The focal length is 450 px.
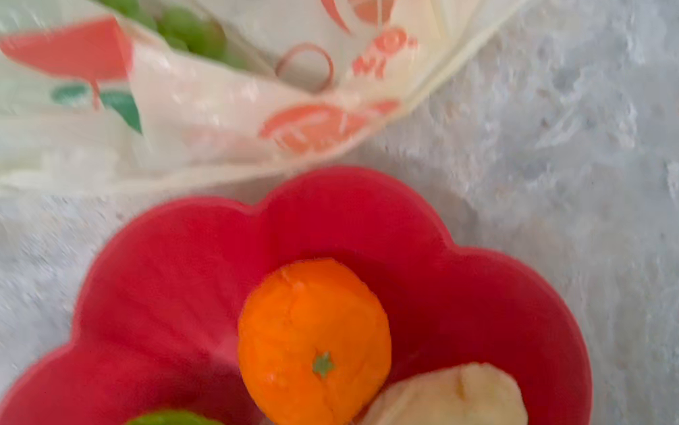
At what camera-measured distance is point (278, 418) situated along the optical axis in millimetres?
178

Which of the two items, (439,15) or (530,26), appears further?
(530,26)

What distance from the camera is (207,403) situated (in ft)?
0.712

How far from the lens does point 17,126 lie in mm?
172

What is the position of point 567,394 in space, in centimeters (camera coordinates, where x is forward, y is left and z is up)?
(20.5, -9.6, -7.3)

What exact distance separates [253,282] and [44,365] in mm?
88

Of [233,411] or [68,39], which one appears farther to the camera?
[233,411]

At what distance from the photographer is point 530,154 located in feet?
0.879

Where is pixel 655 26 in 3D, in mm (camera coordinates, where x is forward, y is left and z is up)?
(294, -191, 107)

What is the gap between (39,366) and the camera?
166 mm

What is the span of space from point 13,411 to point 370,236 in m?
0.157

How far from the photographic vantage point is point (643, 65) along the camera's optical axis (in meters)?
0.288

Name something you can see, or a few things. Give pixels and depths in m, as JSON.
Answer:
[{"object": "red flower-shaped plate", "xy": [165, 271], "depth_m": 0.190}, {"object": "orange", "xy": [315, 347], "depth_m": 0.176}]

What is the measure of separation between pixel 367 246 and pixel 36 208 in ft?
0.556

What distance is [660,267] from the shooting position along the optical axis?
270 millimetres

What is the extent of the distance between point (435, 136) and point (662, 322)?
15.5 centimetres

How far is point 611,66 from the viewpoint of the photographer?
285 millimetres
